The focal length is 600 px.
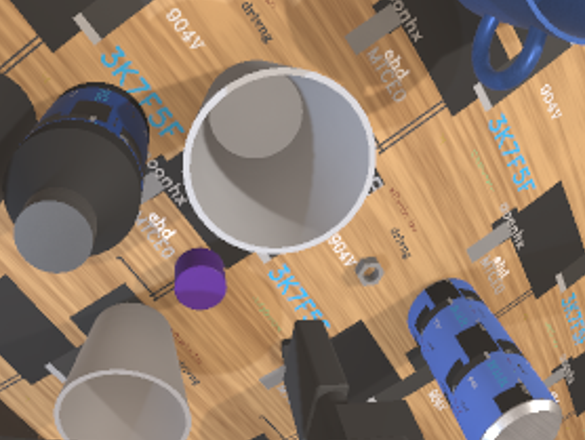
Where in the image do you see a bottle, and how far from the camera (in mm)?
[78, 177], 219 mm

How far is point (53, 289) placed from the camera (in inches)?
14.15

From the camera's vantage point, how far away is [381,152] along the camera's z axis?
35.9 centimetres

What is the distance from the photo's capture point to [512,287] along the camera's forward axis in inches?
16.68

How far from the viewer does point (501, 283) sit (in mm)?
420

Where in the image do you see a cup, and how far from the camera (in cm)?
(278, 158), 33.7 cm

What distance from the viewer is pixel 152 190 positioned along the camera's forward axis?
34.3 cm

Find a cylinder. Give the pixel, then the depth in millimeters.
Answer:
(200, 278), 347 millimeters

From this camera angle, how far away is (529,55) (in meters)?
0.27

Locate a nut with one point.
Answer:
[371,276]

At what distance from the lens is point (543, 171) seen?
38.8 cm

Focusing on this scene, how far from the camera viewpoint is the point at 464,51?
0.34 m
